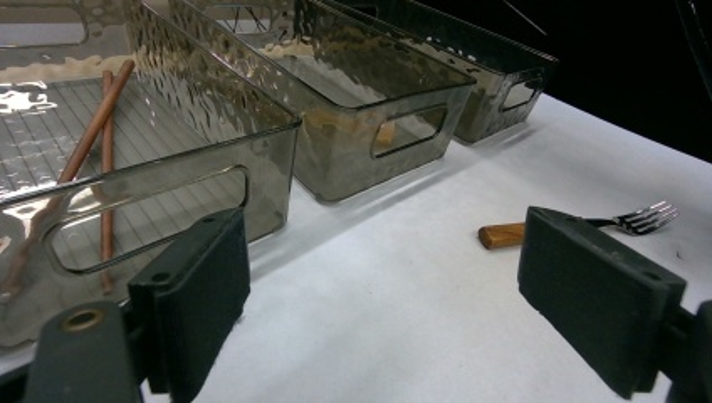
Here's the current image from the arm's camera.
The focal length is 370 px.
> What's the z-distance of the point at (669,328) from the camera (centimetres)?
Close to 6.5 cm.
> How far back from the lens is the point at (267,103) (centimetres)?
Roughly 20.9 cm.
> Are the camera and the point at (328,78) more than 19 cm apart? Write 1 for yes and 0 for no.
1
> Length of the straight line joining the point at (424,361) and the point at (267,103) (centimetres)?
Roughly 16.4 cm in a straight line.
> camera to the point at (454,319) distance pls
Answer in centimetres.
Somewhere near 20.7 cm.
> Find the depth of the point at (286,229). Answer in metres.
Depth: 0.236 m.
